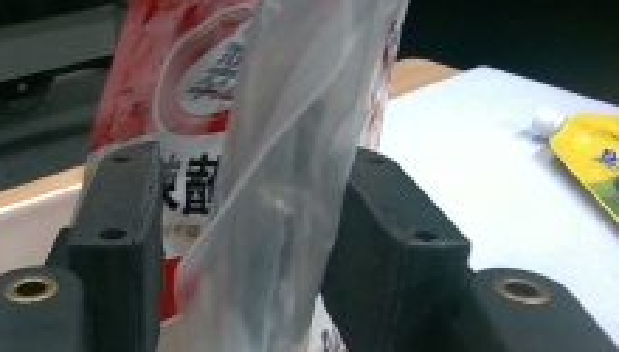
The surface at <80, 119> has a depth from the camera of 199.8 centimeters.
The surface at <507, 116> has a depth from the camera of 60.9 centimeters.
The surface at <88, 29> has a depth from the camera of 180.9 centimeters.
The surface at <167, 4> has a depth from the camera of 17.7 centimeters.
